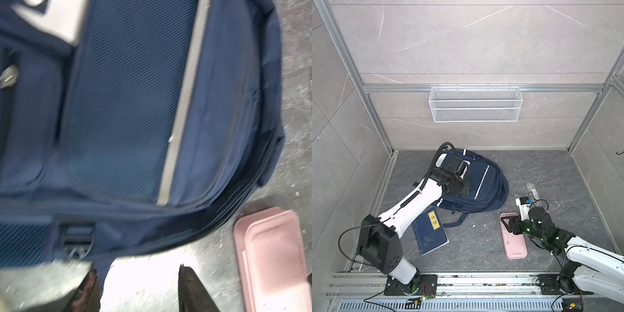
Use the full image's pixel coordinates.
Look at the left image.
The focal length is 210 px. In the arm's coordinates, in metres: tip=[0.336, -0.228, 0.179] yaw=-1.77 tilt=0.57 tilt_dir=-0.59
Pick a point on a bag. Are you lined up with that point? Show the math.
Bag: pixel (116, 113)
Where the gripper would land: (108, 222)
Offset right in the image ≈ 0.004 m
Offset up in the image ≈ 0.101 m
Image right, in the arm's axes = (cos(yaw), sin(yaw)) = (cos(-1.77), sin(-1.77)) = (-0.198, -0.980)
Image up, in the arm's axes = (-sin(yaw), cos(yaw)) = (0.980, -0.198)
Move = offset right * image right + offset up * image up = 0.004 * (-0.198, -0.980) + 0.101 * (0.980, -0.198) = (0.098, -0.024) m
Goal = tip + move = (0.336, -0.228) + (0.098, -0.024) = (0.434, -0.252) m
Length of the move = sqrt(0.098^2 + (-0.024)^2) = 0.101 m
Lined up (within 0.02 m)? 0.101 >= 0.02, so no
